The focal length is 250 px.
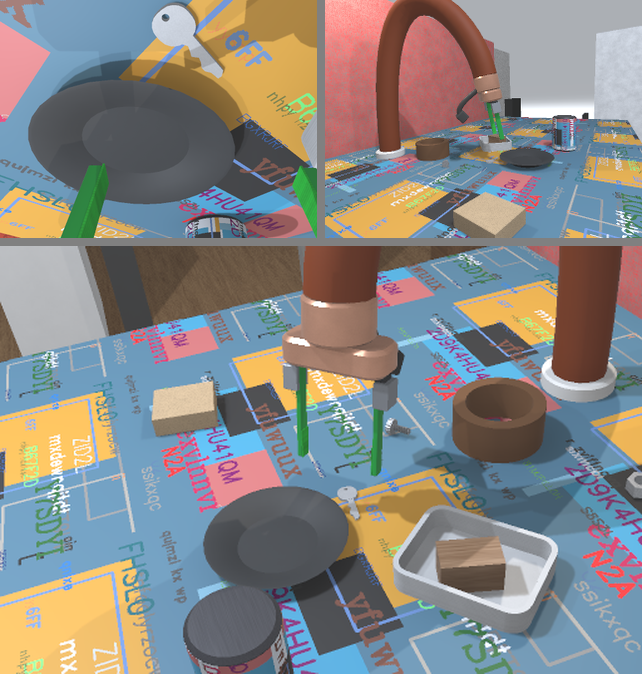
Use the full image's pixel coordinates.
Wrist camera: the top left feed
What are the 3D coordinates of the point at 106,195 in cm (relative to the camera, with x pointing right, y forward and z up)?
(-4.7, 23.9, -7.0)

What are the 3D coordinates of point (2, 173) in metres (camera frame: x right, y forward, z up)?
(-0.147, 0.251, -0.051)

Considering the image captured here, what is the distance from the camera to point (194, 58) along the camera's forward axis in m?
0.145

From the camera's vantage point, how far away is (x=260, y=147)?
20.1 cm

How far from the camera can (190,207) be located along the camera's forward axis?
0.933 feet

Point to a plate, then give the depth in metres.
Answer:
(132, 140), 0.197 metres

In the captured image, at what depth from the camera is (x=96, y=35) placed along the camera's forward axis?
13.8cm

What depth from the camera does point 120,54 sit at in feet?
0.480

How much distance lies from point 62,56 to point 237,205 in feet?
0.763

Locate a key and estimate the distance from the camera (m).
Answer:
(183,34), 0.131 m

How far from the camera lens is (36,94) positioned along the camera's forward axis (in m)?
0.173

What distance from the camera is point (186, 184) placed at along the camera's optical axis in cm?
22.4

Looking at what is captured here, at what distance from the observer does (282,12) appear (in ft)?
0.398
